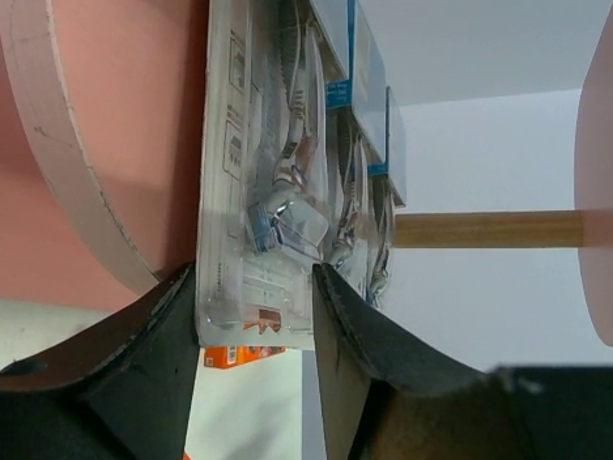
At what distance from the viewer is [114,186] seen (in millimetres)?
121

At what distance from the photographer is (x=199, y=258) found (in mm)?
135

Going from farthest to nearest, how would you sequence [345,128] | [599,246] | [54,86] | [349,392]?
[599,246] > [345,128] > [54,86] > [349,392]

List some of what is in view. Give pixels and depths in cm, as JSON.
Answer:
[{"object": "pale wooden post", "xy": [489, 229], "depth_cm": 41.5}]

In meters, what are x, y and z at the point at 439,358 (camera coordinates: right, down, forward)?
(0.021, 0.020, 0.082)

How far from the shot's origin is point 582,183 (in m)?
0.390

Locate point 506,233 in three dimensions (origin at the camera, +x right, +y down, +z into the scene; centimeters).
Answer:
(15.6, 0.2, 41.1)

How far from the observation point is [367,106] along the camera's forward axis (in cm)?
29.1

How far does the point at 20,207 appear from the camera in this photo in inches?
11.33

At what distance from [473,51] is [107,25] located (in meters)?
0.665

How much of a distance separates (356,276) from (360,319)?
0.684 feet

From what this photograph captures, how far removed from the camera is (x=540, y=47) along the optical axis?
2.222ft

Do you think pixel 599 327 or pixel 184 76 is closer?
pixel 184 76

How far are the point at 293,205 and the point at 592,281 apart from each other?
0.929ft

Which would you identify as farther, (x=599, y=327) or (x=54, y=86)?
(x=599, y=327)

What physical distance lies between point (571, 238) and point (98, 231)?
0.369 meters

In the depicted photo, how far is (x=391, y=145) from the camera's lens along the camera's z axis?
14.25 inches

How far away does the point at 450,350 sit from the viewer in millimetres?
803
